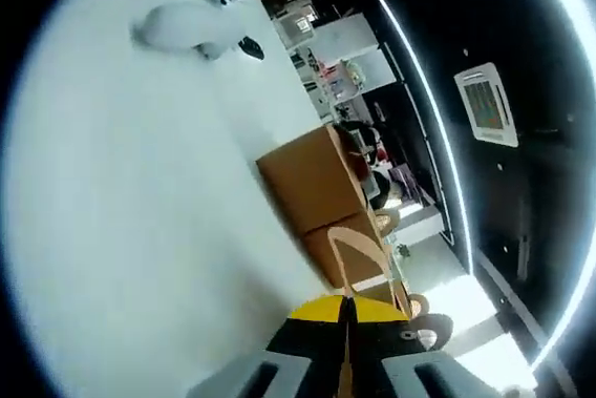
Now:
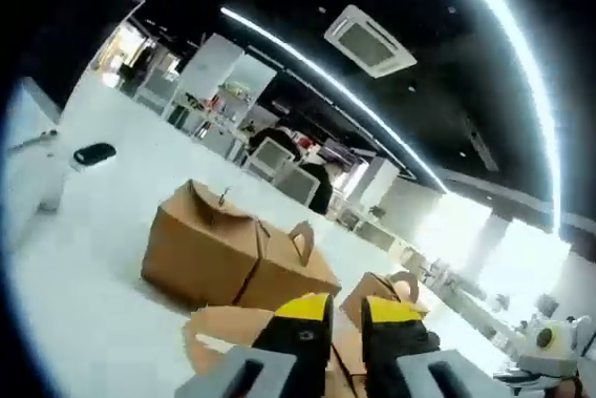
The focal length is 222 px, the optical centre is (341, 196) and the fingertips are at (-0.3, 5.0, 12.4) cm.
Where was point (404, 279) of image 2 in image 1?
[417, 301]
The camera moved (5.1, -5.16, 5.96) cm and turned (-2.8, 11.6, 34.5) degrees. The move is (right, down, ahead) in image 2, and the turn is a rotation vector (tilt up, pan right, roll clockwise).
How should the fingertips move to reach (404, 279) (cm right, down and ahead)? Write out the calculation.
Same point in image 1: (417, 301)
Lens distortion: large, but it has little effect on this depth
Without the rotation = (417, 301) rotated by (2.8, -11.6, -34.5) degrees = (410, 239)
Disparity in y = 239 − 279 = -40 px
Pixels from centre = 239 − 196 = 43 px
Depth = (focal length × move down − pixels from centre × move ahead) / disparity = (222 × (-5.16) − 43 × 5.96) / (-40) = (-1145.52 − 256.28) / (-40) = -1401.8 / (-40) = 35.0 cm
Right of the camera ≈ 10.6 cm
Down from the camera ≈ 14.2 cm
Offset = (right, down, depth) − fingertips = (10.6, 14.2, 35.0) − (-0.3, 5.0, 12.4) = (10.9, 9.2, 22.6) cm
Between the fingers? no
